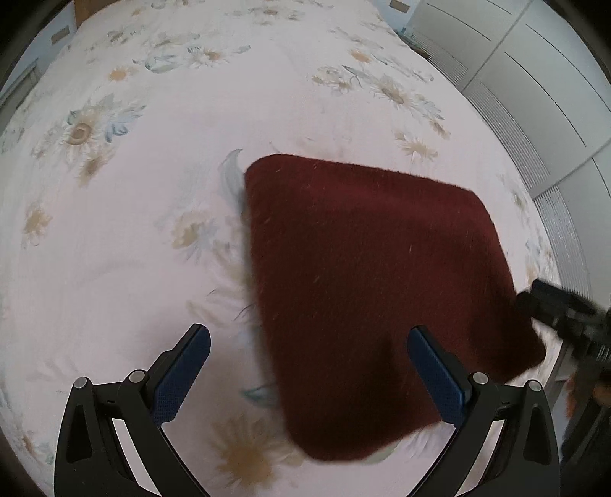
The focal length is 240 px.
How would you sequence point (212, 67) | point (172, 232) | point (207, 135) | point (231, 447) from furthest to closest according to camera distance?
point (212, 67) → point (207, 135) → point (172, 232) → point (231, 447)

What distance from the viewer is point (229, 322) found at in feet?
0.580

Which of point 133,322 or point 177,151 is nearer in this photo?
point 133,322

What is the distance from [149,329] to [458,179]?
453 millimetres

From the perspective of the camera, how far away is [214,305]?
0.178 meters

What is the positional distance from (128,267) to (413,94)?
1.943ft

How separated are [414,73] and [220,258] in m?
0.710

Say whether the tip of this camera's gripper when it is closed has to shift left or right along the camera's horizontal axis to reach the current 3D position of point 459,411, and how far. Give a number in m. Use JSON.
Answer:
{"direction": "right", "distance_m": 0.052}

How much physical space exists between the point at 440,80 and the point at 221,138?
2.556 ft

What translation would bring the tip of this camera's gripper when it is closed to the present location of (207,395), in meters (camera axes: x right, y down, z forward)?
(-0.080, 0.075, 0.022)

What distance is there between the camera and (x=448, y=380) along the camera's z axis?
6.8 cm

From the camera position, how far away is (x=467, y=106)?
49.8 centimetres

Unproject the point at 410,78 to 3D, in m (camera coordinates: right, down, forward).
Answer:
(0.269, -0.469, 0.438)

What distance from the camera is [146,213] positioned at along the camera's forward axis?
7.31 inches

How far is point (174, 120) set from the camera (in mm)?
227

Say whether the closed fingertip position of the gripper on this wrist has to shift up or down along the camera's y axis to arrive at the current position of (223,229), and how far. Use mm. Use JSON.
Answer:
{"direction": "up", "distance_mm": 60}

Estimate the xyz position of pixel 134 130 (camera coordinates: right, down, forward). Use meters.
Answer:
(-0.227, -0.165, 0.210)

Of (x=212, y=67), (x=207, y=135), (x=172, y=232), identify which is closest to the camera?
(x=172, y=232)

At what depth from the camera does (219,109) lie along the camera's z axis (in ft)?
0.813

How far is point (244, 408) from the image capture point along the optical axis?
15.6cm

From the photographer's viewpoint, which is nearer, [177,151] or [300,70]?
[177,151]

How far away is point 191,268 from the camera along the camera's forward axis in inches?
7.19

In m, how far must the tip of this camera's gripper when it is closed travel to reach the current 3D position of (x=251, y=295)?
0.074

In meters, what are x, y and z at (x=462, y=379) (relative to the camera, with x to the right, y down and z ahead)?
(0.058, 0.045, 0.065)

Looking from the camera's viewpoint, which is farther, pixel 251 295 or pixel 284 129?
pixel 284 129

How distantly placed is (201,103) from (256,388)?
0.342 meters

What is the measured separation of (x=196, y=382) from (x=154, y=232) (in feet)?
0.449
